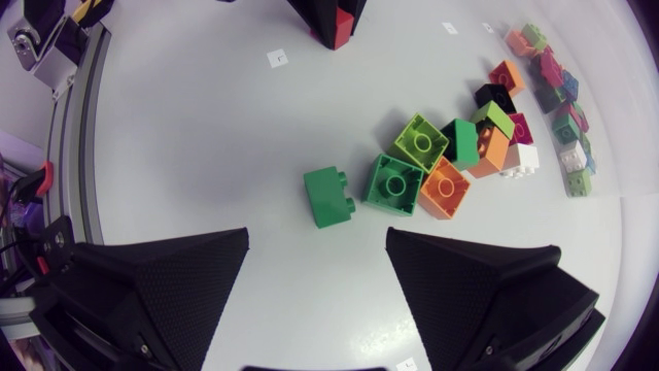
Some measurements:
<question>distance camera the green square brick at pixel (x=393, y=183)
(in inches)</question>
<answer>approximately 5.8 in</answer>
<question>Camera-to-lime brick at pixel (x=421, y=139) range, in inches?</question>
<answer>approximately 6.0 in</answer>
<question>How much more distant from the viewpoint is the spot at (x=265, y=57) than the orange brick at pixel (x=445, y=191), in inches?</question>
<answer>approximately 1.4 in</answer>
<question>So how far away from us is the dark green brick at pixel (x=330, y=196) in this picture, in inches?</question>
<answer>approximately 5.1 in</answer>
